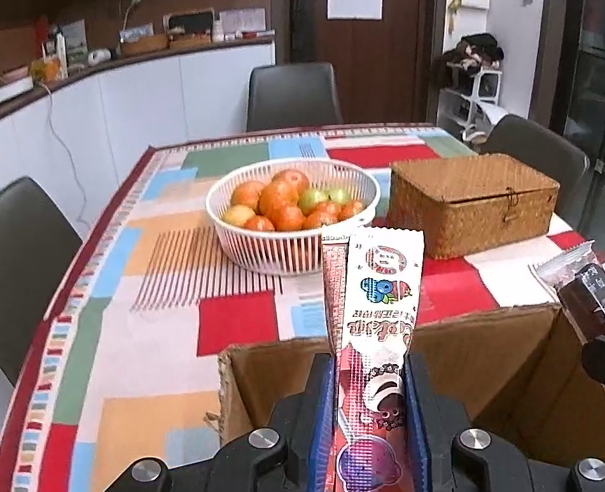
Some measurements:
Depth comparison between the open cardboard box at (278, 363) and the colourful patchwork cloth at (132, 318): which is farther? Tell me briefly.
The colourful patchwork cloth sits farther back.
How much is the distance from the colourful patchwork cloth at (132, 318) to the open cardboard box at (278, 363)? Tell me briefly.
Best guess: 0.32m.
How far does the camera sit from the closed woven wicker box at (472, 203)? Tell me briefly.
0.49m or so.
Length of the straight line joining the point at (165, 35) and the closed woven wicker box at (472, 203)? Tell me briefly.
About 1.85m, straight-line.
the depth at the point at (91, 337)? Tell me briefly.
Roughly 0.43m.
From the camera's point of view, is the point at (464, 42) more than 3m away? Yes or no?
No
